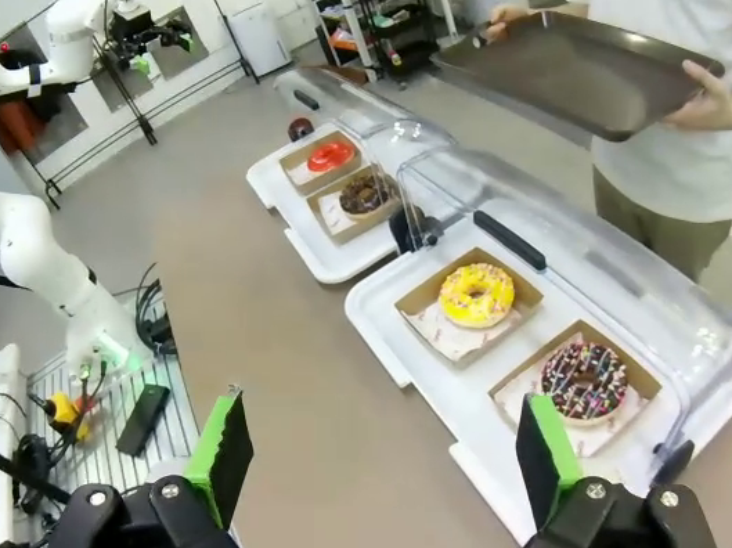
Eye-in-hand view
- How far apart are the surface at (21, 514) and the surface at (703, 15) in real space, point to point? [centimeters]
- ~140.8 cm
- Which one is more in the foreground, the surface at (150, 197) or the surface at (703, 15)?
- The surface at (703, 15)
- Judging by depth only, is the surface at (260, 496) nearer to the viewer than the surface at (599, 280)?
- No
- depth from camera for the surface at (21, 514)
[centimeters]
- ~77.4 cm
- If I drew a straight line from the surface at (213, 186) to the surface at (566, 392), how long would it be? [centimeters]
- ~87.9 cm
- Need depth of the surface at (566, 392) from the camera. [centimeters]
- ~47.5 cm
- From where this photo was taken, how far away is the surface at (213, 186)? [centimeters]
- ~108.5 cm
- Please determine how far apart the surface at (260, 496) and the surface at (599, 280) are. [centimeters]
- ~44.0 cm
